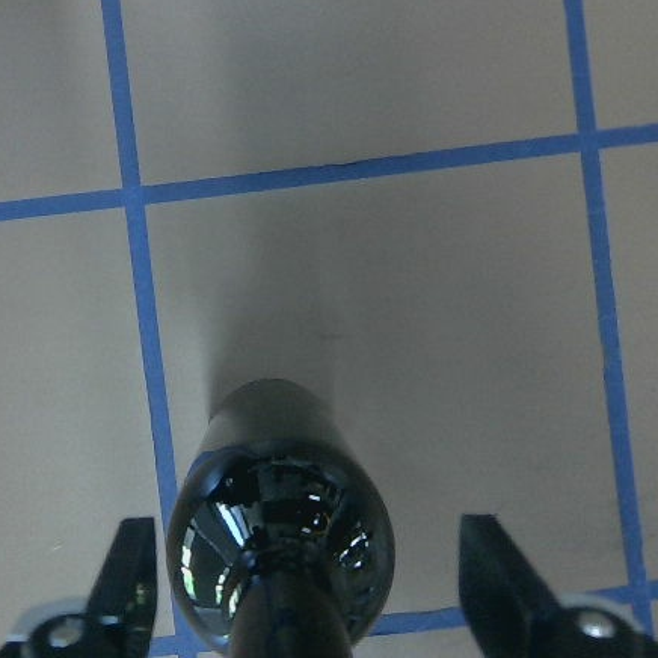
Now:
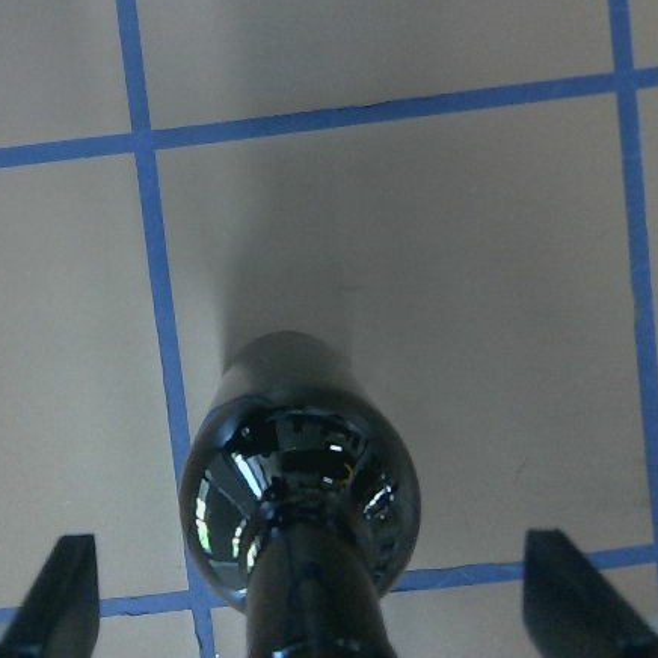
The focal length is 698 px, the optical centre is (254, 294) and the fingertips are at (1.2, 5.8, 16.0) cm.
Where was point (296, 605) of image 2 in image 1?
[274, 649]
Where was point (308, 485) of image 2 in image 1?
[287, 534]
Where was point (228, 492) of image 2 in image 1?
[213, 541]
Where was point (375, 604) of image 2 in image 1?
[347, 649]
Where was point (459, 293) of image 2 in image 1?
[436, 341]
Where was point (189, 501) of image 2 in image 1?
[175, 549]
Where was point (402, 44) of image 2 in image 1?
[379, 105]
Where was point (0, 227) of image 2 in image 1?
out of view
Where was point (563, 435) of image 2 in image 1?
[538, 479]
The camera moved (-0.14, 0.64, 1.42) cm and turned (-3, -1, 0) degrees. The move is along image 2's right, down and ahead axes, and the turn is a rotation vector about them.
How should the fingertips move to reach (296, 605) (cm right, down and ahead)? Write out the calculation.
Match in image 1: (274, 649)
Lens distortion: small
Without the rotation = (274, 649) rotated by (3, 1, 0) degrees = (286, 604)
Shift in x = 286 - 296 = -10 px
Pixels from centre = 286 - 254 = 32 px
Depth = (focal length * move right - pixels from centre * move ahead) / shift = (698 * (-0.14) - 32 * 1.42) / (-10) = (-97.72 - 45.44) / (-10) = -143.16 / (-10) = 14.3 cm
Right of the camera = (x - centre x) * depth / focal length = (296 - 254) * 14.3 / 698 = 0.9 cm
Down from the camera = (y - centre y) * depth / focal length = (605 - 294) * 14.3 / 698 = 6.4 cm
From the fingertips = (right, down, depth) - fingertips = (0.9, 6.4, 14.3) - (1.2, 5.8, 16.0) = (-0.3, 0.6, -1.7) cm
Is that point where the fingertips would close? yes
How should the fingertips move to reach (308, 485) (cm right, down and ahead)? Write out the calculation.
Match in image 1: (287, 534)
Lens distortion: small
Without the rotation = (287, 534) rotated by (3, 1, 0) degrees = (299, 494)
Shift in x = 299 - 308 = -9 px, too small to triangulate
Depth by eye ≈ 18.4 cm
Right of the camera = (x - centre x) * depth / focal length = (308 - 254) * 18.4 / 698 = 1.4 cm
Down from the camera = (y - centre y) * depth / focal length = (485 - 294) * 18.4 / 698 = 5.0 cm
From the fingertips = (right, down, depth) - fingertips = (1.4, 5.0, 18.4) - (1.2, 5.8, 16.0) = (0.2, -0.8, 2.4) cm
Is that point where the fingertips would close? no
